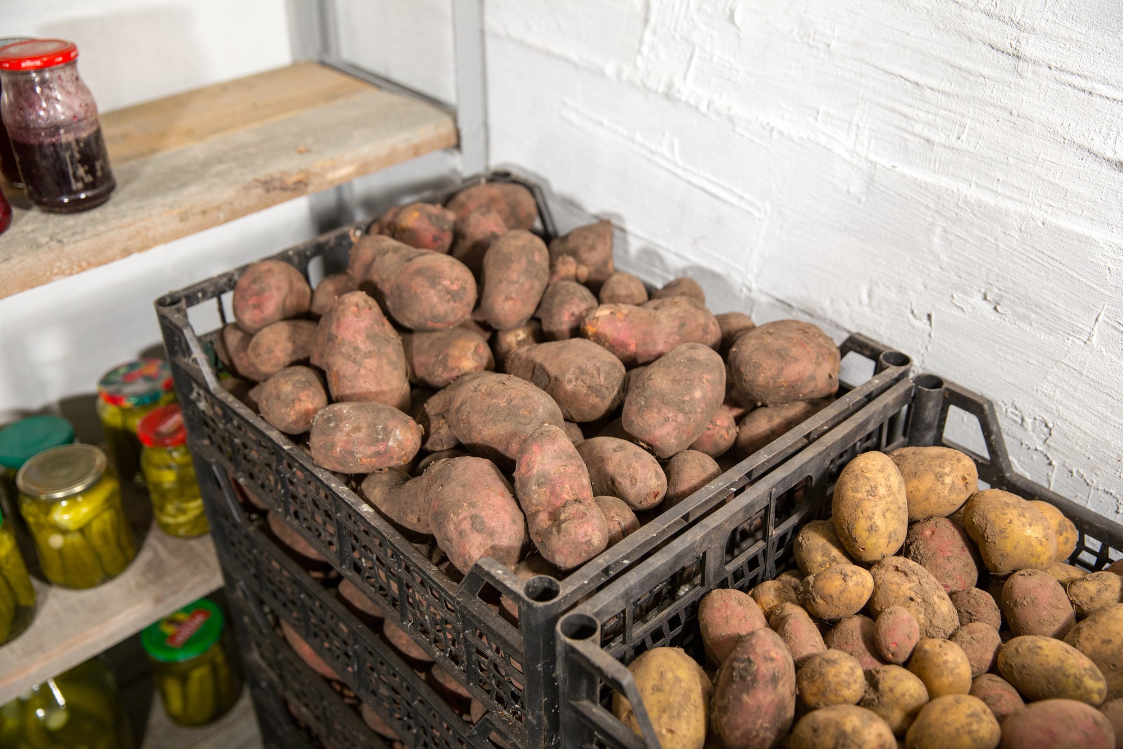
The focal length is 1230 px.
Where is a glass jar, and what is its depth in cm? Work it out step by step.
Position in the image: (75, 516)
Edges: (53, 448), (97, 584)
Apparent size = sqrt((97 - 53)^2 + (584 - 448)^2) = 143 px
True size: about 12.8 cm
Distance from the camera = focal length * true size / apparent size = 1230 * 12.8 / 143 = 110.1 cm
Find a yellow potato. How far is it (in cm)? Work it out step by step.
Position in the image: (1051, 670)
Edges: (998, 654), (1106, 687)
Apparent size = sqrt((1106 - 998)^2 + (687 - 654)^2) = 113 px
True size: about 7.0 cm
Distance from the camera = focal length * true size / apparent size = 1230 * 7.0 / 113 = 76.2 cm
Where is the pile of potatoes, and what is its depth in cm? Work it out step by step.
Position in the image: (512, 381)
Edges: (220, 345), (813, 413)
Apparent size = sqrt((813 - 220)^2 + (413 - 345)^2) = 597 px
True size: about 44.8 cm
Distance from the camera = focal length * true size / apparent size = 1230 * 44.8 / 597 = 92.3 cm
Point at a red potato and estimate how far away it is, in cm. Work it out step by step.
Position in the image: (558, 499)
Edges: (535, 430), (578, 564)
Apparent size = sqrt((578 - 535)^2 + (564 - 430)^2) = 141 px
True size: about 9.3 cm
Distance from the camera = focal length * true size / apparent size = 1230 * 9.3 / 141 = 81.1 cm
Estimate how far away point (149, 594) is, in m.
1.14
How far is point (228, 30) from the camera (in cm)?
130.9
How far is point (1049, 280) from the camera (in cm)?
88.0
